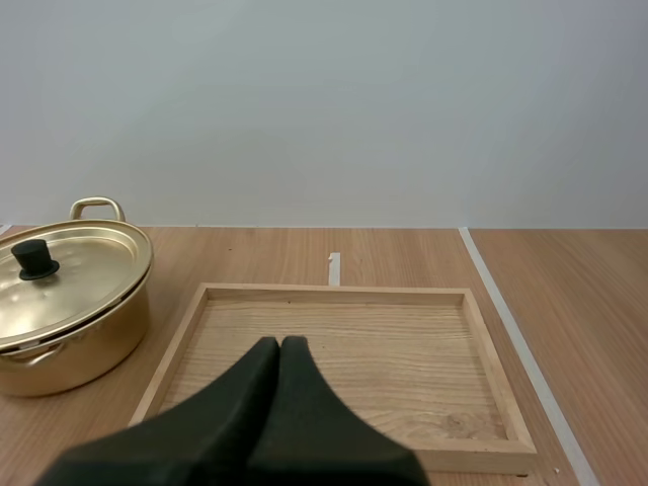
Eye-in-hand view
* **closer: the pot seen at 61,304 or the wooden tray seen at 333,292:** the pot
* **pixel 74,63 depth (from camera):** 41.4 centimetres
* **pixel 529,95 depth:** 41.8 centimetres
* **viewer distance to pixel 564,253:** 45.6 centimetres
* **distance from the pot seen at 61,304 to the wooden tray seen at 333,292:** 22.0 centimetres
